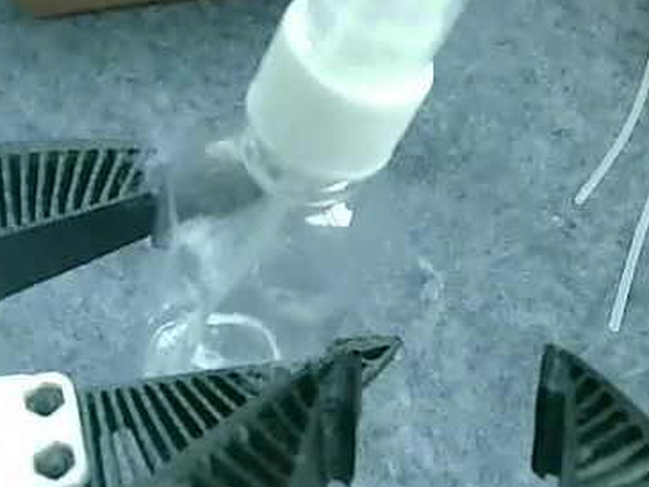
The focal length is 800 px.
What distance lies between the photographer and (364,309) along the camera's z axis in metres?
0.265

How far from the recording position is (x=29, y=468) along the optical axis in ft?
0.407

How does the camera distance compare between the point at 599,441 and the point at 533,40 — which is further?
the point at 533,40

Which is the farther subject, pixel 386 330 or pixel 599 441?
pixel 386 330

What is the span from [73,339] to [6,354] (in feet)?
0.072

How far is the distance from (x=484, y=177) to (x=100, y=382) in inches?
5.61

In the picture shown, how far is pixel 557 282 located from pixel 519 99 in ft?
0.222

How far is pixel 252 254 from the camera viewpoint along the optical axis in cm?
14.7

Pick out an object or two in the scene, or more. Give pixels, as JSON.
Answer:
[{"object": "clear bottle", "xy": [255, 272]}]

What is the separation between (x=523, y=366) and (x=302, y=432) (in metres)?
0.159

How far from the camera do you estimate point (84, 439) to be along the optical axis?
0.433ft

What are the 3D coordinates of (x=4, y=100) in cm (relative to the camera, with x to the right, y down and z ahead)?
(-11.3, -5.1, 30.4)

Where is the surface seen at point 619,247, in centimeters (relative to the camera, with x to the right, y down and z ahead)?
(9.8, 0.1, 25.9)

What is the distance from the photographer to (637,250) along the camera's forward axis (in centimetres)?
25.7

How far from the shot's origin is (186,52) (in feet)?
0.985

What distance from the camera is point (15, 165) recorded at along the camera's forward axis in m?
0.165

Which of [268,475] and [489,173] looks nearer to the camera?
[268,475]

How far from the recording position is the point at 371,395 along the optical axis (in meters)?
0.257
